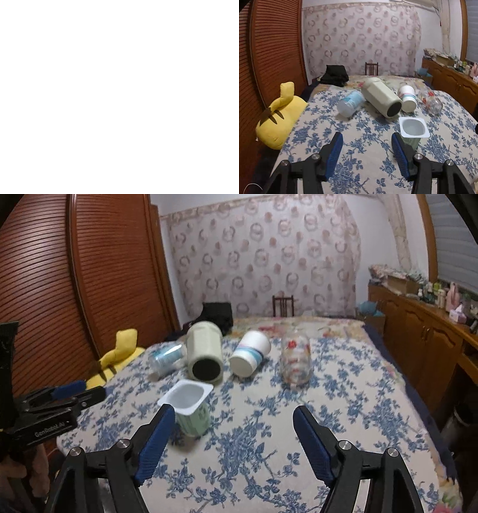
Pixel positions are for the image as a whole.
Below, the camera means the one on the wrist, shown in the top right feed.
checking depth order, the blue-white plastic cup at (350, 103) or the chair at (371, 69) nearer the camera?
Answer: The blue-white plastic cup
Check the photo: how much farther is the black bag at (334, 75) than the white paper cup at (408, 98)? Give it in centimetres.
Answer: Around 92.8 cm
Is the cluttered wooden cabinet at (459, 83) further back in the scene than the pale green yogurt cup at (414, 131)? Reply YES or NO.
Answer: YES
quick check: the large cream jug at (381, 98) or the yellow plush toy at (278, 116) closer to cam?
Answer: The large cream jug
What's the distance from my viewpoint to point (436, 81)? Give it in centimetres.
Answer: Around 155.7 cm
